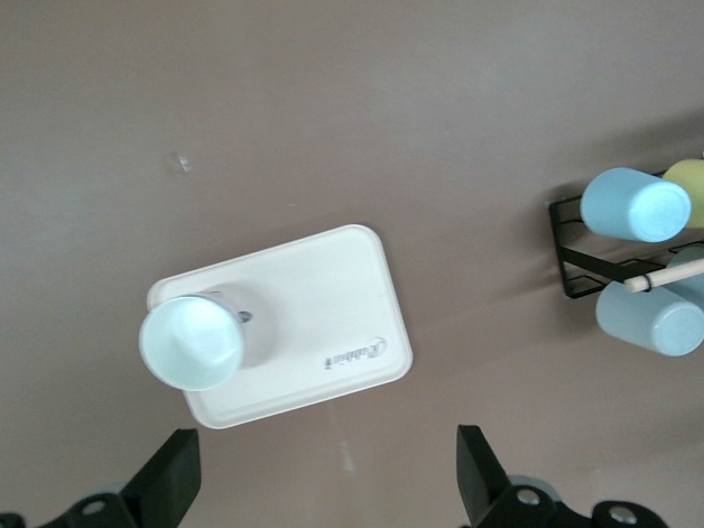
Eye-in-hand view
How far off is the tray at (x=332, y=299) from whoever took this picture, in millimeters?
Approximately 568 mm.
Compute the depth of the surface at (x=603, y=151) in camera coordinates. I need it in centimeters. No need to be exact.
Approximately 54 cm.
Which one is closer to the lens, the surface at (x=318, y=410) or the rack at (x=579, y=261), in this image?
The rack at (x=579, y=261).
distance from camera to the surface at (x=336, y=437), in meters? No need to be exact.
Approximately 0.61 m.
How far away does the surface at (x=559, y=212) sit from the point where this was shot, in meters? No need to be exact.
Approximately 0.55 m.
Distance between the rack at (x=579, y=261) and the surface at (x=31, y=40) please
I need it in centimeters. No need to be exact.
Approximately 68 cm.
